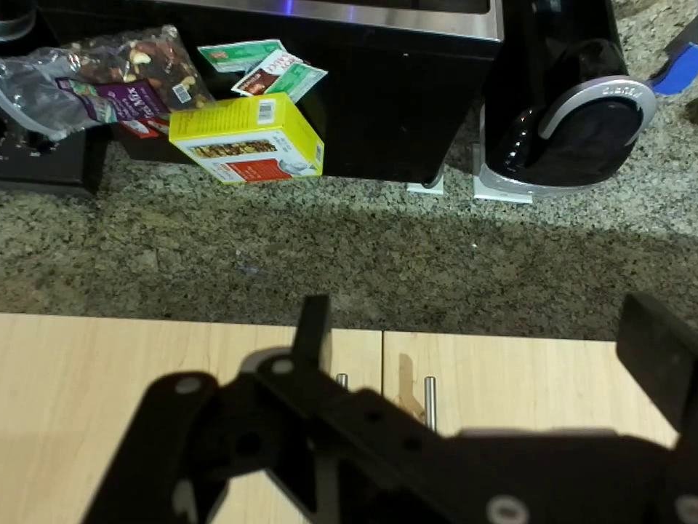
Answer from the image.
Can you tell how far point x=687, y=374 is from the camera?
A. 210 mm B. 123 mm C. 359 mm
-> B
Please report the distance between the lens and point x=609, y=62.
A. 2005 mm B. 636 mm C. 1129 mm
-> B
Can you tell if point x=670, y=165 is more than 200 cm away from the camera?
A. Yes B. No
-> B
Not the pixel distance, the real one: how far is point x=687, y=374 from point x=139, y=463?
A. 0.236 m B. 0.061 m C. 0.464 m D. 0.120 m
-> D
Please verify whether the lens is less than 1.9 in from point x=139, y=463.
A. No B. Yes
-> A
